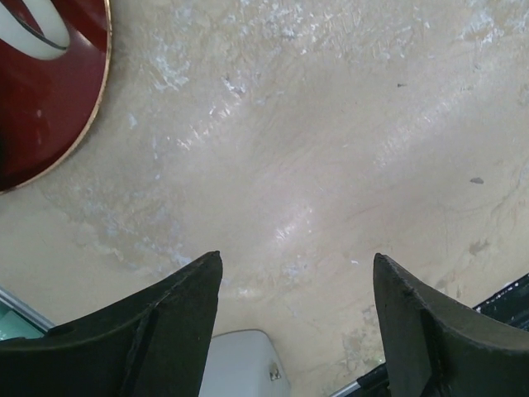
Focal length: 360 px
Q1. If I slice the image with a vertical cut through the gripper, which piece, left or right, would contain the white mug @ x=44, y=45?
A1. left

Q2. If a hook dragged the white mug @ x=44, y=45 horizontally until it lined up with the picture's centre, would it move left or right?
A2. right

